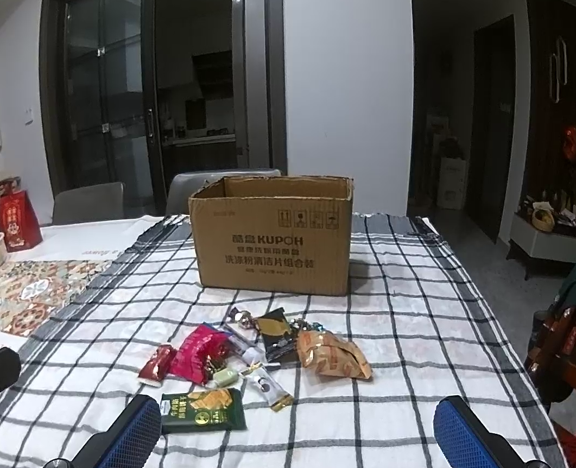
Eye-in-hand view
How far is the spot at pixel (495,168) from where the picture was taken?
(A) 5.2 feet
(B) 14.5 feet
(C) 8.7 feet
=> C
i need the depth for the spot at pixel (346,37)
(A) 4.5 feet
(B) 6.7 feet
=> A
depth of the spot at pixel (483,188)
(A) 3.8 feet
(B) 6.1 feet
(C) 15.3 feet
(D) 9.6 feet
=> D
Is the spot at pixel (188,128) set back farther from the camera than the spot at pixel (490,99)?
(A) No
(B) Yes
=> B
